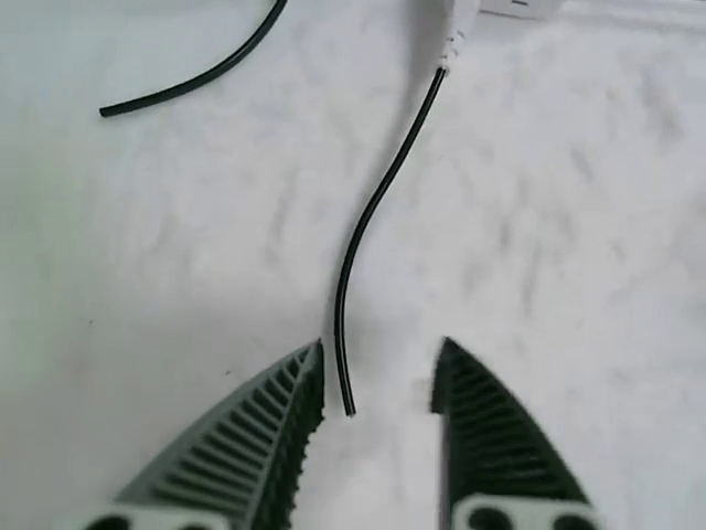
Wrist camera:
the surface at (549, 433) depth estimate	6.3 in
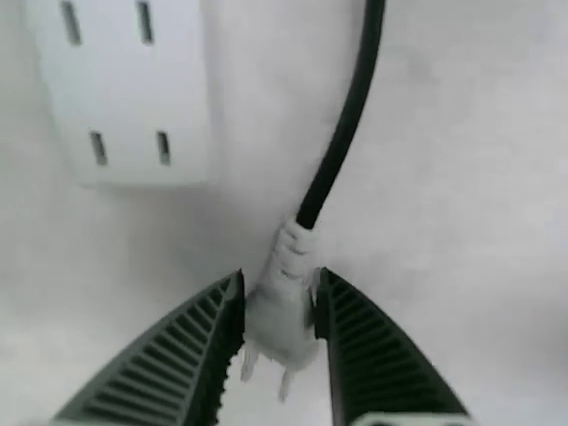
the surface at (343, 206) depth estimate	4.9 in
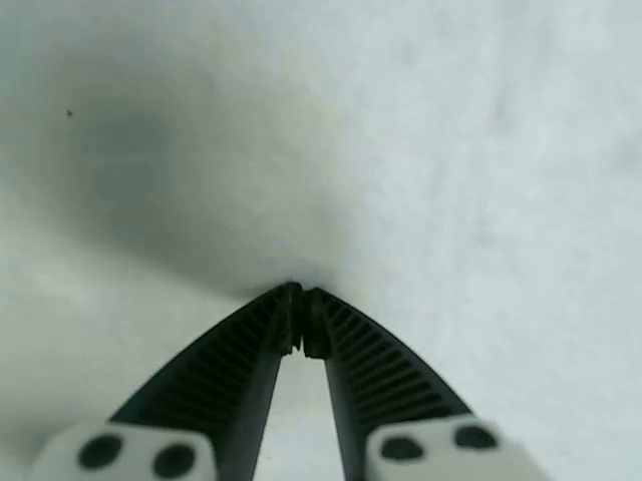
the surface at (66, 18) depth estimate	4.4 in
